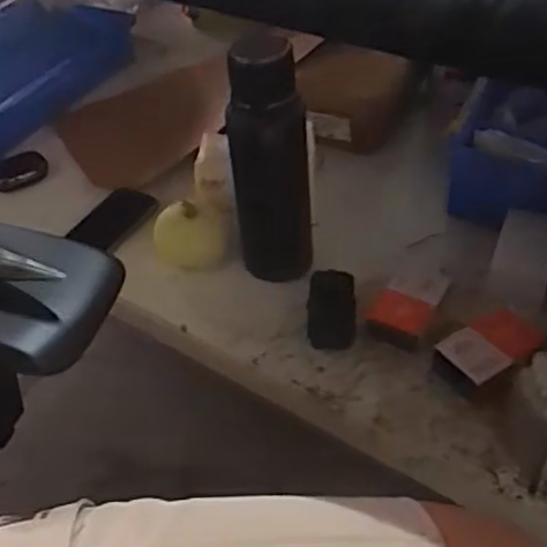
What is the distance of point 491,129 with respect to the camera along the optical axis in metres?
0.892

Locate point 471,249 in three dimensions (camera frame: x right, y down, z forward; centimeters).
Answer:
(23.8, -2.9, 90.7)

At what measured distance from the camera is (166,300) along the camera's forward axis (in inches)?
35.04

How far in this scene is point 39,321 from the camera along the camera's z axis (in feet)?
1.226

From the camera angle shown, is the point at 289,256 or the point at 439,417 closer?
the point at 439,417

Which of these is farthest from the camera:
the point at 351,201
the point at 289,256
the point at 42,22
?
the point at 42,22

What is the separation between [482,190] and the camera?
0.937 m

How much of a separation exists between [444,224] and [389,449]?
13.17 inches

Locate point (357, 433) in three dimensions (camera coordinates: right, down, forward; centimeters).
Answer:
(8.3, 15.9, 75.4)

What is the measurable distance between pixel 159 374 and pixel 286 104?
0.391 meters

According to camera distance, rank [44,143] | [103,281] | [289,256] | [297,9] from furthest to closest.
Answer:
[44,143]
[289,256]
[103,281]
[297,9]

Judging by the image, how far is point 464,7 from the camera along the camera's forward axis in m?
0.308

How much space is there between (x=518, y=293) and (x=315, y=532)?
51.1 centimetres

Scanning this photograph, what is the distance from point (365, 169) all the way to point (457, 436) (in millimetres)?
425

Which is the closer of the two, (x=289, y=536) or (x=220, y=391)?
(x=289, y=536)

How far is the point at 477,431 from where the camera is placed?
740mm

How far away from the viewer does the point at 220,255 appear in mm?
897

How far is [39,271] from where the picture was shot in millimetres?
362

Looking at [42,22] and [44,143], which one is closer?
[44,143]

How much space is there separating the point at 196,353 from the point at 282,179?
22.4cm

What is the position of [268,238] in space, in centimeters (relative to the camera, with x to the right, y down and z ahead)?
(-0.6, -4.2, 87.3)

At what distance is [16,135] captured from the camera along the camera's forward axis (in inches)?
45.45

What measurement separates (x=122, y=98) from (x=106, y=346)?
0.476m
